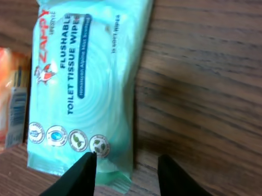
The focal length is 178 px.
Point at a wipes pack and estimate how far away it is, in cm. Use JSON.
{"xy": [86, 81], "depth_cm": 10.4}
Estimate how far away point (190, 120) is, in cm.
11.4
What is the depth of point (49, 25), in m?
0.106
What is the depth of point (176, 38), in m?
0.114
